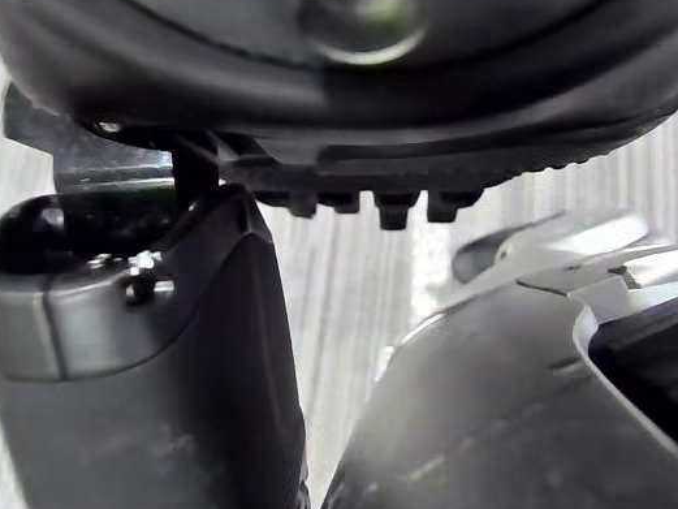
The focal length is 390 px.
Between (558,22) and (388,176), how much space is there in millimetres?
32

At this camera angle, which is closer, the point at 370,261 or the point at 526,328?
the point at 526,328

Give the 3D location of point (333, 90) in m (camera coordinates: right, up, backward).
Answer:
(-0.001, 0.021, -0.049)

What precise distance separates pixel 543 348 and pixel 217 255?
0.080m

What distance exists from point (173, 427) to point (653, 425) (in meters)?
0.099

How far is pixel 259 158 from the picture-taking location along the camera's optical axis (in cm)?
6.2

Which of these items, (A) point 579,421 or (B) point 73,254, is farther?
(A) point 579,421

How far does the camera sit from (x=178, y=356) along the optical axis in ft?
0.160

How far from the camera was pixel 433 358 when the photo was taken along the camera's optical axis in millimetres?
139

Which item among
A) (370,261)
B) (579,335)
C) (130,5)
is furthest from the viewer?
(370,261)

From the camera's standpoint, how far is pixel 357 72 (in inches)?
1.89

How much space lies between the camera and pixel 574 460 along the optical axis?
6.8cm

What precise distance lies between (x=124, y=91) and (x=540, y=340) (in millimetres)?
103

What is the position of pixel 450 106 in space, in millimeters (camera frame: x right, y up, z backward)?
(15, 19, -51)

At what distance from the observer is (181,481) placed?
52 mm

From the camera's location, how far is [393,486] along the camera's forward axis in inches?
2.40

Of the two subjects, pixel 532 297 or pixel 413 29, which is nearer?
pixel 413 29

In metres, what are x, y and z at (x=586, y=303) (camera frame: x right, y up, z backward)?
(0.079, -0.016, -0.127)

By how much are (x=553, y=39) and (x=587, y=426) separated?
76mm

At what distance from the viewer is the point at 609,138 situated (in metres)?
0.061

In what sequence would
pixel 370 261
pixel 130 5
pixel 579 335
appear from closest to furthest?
1. pixel 130 5
2. pixel 579 335
3. pixel 370 261

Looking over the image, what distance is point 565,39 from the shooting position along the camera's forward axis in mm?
46
